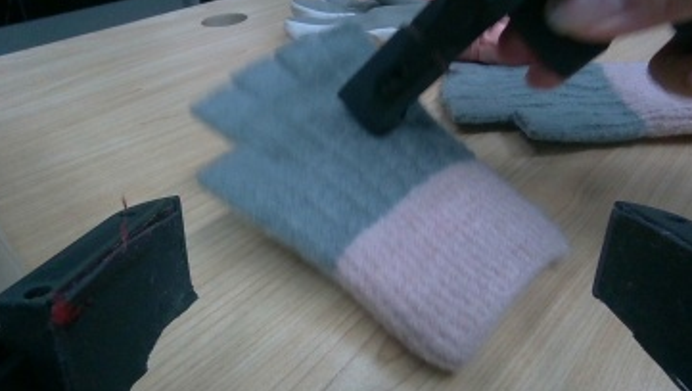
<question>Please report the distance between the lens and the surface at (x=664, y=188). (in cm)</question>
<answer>19.5</answer>
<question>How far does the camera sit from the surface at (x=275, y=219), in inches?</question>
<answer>5.9</answer>
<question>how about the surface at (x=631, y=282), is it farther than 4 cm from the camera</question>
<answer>yes</answer>
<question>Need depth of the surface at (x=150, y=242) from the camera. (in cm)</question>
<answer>7.5</answer>
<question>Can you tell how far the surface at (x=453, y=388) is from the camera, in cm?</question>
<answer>12.7</answer>
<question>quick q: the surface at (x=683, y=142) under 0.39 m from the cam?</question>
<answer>yes</answer>
